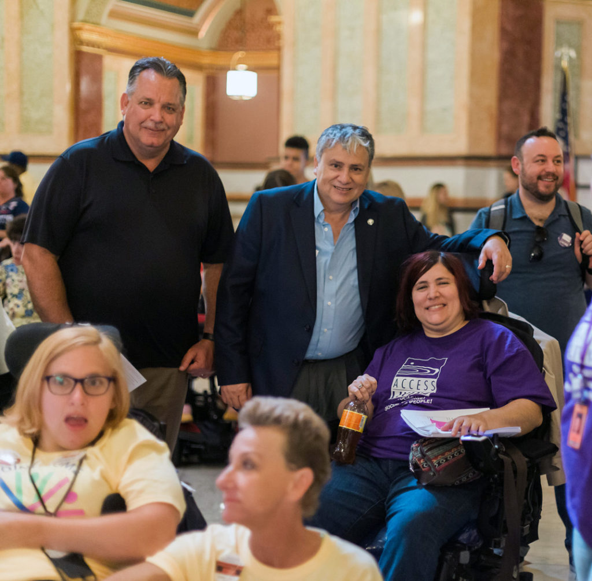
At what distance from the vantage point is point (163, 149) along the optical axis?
295 centimetres

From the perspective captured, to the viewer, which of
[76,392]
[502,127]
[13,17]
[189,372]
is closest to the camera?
[76,392]

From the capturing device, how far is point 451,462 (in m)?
2.57

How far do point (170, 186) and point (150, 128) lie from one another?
0.77ft

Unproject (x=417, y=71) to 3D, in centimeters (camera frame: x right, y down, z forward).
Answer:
(138, -249, 946)

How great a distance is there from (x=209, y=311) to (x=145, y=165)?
631mm

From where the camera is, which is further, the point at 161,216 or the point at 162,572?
the point at 161,216

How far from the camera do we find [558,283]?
3752mm

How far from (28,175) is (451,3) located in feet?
16.2

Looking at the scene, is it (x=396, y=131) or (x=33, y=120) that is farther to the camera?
(x=33, y=120)

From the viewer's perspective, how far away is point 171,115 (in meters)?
2.88

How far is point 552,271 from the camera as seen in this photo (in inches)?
148

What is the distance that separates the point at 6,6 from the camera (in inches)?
442

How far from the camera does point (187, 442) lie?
5164 mm

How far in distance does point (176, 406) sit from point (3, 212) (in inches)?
161

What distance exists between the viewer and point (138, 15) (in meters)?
12.8

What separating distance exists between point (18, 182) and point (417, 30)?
485 cm

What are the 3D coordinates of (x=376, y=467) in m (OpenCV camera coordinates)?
(0.27, 0.60, 2.82)

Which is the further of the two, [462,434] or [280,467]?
[462,434]

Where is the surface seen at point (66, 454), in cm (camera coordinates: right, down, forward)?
(-56, 40, 202)

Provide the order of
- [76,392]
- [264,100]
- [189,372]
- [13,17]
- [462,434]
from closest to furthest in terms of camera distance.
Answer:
[76,392] → [462,434] → [189,372] → [13,17] → [264,100]

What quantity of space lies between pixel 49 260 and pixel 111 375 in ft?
3.08

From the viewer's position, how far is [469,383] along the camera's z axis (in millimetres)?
2826
